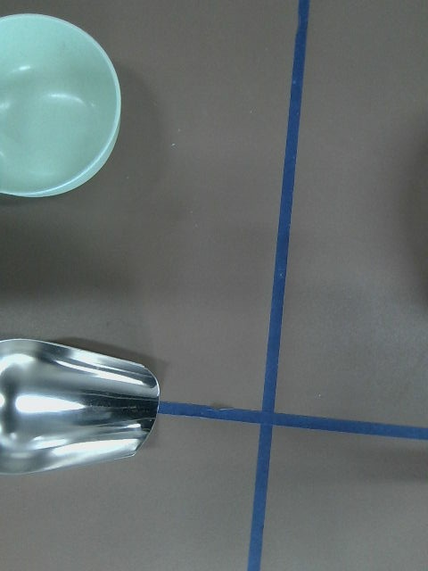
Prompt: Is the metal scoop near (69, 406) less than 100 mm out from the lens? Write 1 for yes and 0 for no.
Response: 0

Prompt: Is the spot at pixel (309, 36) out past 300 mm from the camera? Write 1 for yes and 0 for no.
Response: 1

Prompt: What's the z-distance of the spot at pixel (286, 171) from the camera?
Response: 354 mm

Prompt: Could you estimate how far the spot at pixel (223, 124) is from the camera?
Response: 356 mm

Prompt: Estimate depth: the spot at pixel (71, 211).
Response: 347 mm

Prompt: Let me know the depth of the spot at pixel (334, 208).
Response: 353 mm

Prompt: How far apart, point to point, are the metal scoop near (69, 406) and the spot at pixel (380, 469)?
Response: 255 mm

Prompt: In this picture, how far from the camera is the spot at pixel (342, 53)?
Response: 364 mm

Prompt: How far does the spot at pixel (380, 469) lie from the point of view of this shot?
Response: 337 mm

